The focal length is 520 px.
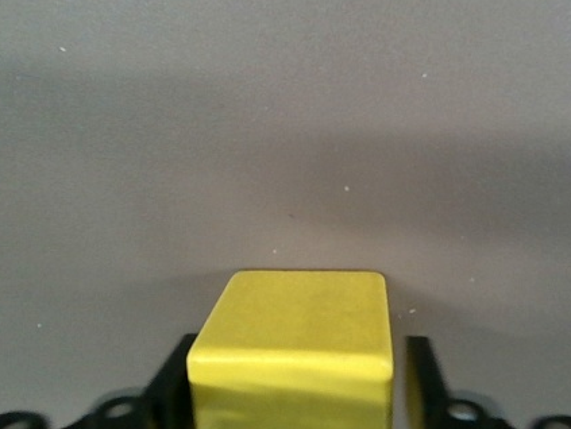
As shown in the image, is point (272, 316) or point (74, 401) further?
point (74, 401)

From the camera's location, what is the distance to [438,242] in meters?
0.162

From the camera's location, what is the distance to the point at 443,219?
15.9 cm

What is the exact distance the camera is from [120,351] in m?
0.190

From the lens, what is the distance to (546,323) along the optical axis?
165 millimetres

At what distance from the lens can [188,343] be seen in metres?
0.154

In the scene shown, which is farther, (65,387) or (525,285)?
(65,387)

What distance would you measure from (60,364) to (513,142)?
17.0cm

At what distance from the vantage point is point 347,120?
6.07 inches

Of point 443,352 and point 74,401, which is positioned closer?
point 443,352

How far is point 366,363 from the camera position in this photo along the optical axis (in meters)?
0.122

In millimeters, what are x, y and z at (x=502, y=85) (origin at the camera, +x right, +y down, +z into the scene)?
(63, -38, 144)

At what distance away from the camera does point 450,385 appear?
0.581ft

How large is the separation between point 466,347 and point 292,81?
104 mm

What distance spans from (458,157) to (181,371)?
0.321 feet

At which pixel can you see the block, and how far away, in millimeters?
[294, 386], 126 millimeters

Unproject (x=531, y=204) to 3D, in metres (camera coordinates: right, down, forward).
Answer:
(0.076, -0.003, 0.154)

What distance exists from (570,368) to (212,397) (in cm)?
11.9
